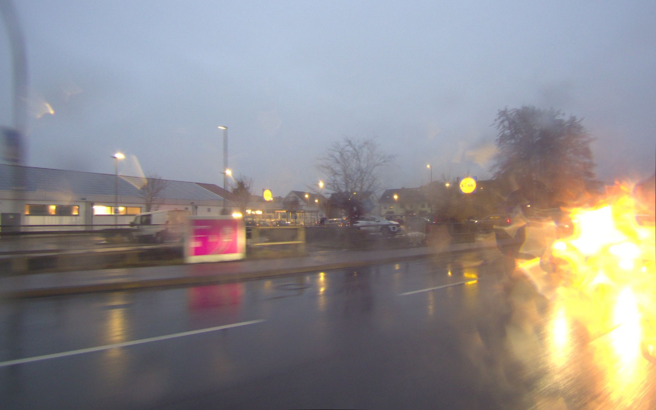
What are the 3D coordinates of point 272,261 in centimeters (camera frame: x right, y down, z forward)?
(-177, 157, 1026)

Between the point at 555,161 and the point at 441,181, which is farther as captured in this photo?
the point at 555,161

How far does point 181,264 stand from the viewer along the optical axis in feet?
31.7

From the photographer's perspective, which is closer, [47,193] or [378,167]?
[378,167]

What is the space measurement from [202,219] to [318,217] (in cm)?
3290

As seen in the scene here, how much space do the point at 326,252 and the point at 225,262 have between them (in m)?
3.59

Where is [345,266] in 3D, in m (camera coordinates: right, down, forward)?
(0.47, 1.80, 10.71)

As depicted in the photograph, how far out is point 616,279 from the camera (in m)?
7.91

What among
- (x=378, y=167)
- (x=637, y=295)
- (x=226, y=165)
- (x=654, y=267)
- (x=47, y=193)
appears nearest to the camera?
(x=637, y=295)

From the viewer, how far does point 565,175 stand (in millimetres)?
41829

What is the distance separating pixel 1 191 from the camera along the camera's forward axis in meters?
28.8

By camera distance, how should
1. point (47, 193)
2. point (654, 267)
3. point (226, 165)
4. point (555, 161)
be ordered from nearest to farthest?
point (654, 267) < point (226, 165) < point (47, 193) < point (555, 161)

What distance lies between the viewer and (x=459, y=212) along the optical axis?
115ft

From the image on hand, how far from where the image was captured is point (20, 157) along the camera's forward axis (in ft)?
26.8

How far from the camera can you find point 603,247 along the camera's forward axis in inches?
323

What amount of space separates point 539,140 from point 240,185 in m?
38.2

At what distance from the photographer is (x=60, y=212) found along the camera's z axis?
32.2m

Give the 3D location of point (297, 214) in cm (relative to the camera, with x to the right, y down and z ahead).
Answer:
(-401, 78, 4131)

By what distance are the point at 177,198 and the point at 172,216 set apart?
2095cm

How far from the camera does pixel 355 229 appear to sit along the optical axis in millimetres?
23491

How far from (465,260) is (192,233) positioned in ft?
53.7

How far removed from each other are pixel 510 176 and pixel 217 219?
45100mm

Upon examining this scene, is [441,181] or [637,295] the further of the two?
[441,181]
